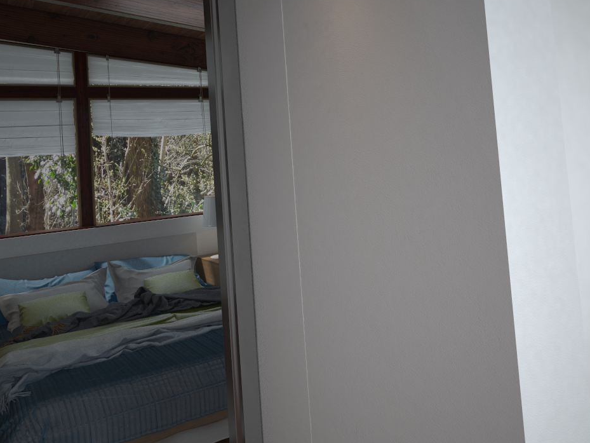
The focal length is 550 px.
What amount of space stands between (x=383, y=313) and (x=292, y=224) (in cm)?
32

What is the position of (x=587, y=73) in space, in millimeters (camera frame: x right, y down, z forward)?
(992, -496, 1808)

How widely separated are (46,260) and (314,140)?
4371 millimetres

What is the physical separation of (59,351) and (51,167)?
2.17 meters

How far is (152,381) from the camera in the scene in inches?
123

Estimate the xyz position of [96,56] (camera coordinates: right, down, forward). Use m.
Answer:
(-1.89, -1.55, 5.10)

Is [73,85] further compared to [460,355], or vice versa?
[73,85]

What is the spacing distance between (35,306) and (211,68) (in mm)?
3414

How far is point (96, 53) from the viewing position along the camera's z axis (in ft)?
16.9

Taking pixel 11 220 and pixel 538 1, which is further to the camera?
pixel 11 220

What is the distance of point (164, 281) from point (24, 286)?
1.09 metres

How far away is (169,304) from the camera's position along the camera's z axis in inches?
162

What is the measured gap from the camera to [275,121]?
1261mm

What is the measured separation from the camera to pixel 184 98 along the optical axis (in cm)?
559

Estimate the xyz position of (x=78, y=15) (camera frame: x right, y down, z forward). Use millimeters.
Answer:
(-2038, -1914, 4985)

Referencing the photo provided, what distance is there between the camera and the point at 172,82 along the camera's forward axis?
18.1ft

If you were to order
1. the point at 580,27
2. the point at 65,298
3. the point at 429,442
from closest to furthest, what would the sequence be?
the point at 429,442
the point at 580,27
the point at 65,298

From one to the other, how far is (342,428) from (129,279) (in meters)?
3.84

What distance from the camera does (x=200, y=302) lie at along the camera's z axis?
164 inches

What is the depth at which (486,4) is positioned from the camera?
735mm

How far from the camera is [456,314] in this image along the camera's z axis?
34.2 inches

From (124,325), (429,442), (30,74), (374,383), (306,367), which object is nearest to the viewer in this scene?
(429,442)

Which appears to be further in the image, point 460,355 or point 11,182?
point 11,182
